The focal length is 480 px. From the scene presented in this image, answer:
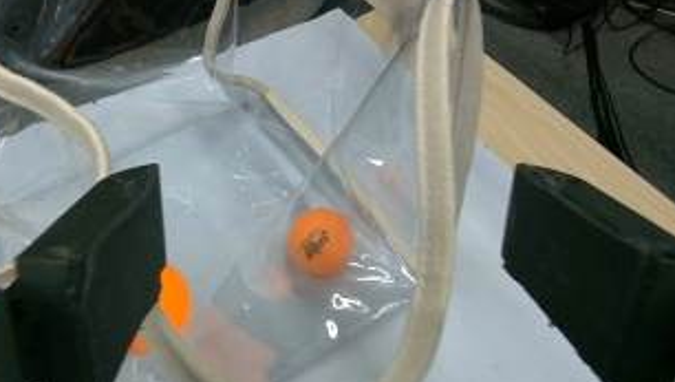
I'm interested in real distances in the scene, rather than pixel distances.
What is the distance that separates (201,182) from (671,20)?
167.4 cm

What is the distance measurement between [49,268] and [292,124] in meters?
0.314

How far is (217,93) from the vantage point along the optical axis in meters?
0.386

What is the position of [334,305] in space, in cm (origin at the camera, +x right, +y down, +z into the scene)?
(-0.3, 6.9, 29.7)

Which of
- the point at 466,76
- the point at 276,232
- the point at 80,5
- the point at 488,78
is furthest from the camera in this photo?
the point at 488,78

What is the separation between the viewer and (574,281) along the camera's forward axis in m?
0.082

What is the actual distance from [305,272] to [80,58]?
19.0 centimetres

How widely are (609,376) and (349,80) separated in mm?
352

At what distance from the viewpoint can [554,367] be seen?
0.939 ft

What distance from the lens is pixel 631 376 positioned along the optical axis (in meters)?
0.074

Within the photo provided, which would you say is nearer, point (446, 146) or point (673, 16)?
point (446, 146)

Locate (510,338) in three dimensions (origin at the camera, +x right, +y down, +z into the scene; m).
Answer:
(0.100, 0.086, 0.293)

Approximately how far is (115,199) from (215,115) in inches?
12.26

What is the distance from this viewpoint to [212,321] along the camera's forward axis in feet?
0.936

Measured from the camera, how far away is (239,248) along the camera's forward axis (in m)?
0.313

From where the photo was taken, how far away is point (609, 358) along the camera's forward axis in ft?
0.249

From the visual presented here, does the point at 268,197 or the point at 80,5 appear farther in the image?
the point at 268,197

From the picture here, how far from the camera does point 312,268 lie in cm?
29.0

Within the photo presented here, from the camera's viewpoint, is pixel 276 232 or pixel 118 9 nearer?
pixel 118 9

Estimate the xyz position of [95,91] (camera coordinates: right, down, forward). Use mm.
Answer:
(-194, -80, 366)

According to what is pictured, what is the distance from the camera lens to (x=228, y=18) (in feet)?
1.020

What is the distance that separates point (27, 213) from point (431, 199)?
300mm

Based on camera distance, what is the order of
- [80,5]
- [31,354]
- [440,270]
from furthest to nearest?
[80,5] → [440,270] → [31,354]
